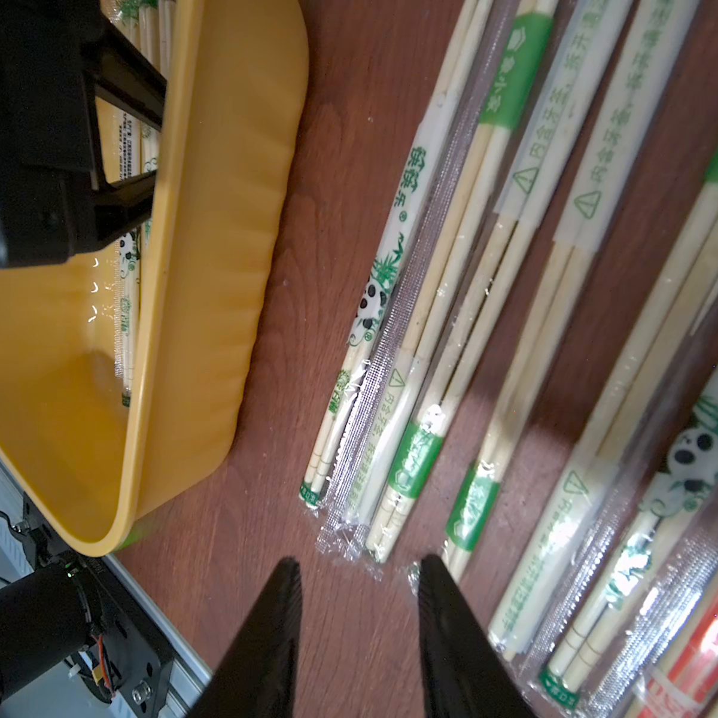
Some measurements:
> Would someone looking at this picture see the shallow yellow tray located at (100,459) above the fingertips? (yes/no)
Yes.
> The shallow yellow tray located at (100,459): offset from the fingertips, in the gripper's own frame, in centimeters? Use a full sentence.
Measured from the fingertips in the gripper's frame, the shallow yellow tray located at (100,459) lies 14.9 centimeters to the left, 5.9 centimeters down and 11.1 centimeters forward.
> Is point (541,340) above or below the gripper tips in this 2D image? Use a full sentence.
Point (541,340) appears above the gripper tips in the 2D image.
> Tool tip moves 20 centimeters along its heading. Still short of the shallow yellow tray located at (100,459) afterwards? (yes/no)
no
